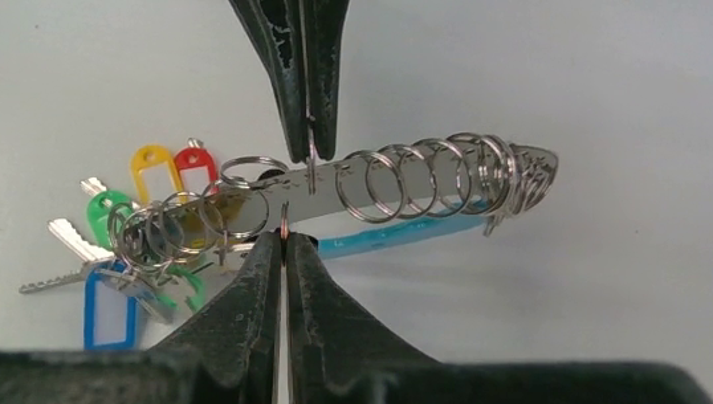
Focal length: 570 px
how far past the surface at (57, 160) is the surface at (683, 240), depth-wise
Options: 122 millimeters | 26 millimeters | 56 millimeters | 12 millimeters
122 millimeters
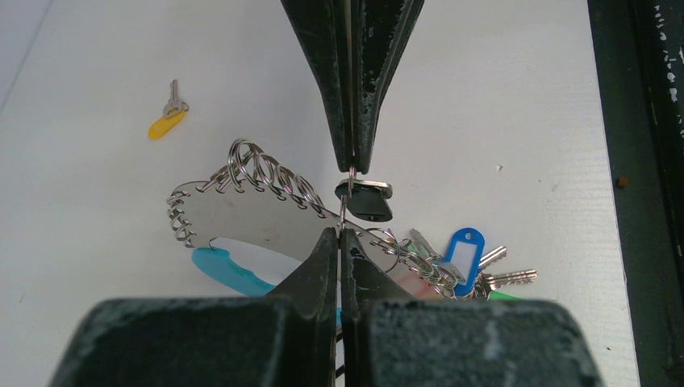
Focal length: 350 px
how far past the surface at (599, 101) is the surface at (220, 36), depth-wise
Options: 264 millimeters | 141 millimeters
141 millimeters
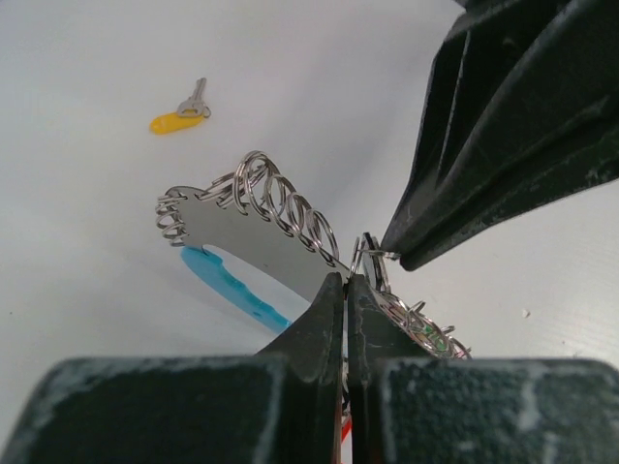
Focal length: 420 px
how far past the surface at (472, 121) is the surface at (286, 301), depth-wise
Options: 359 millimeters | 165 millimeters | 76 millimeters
165 millimeters
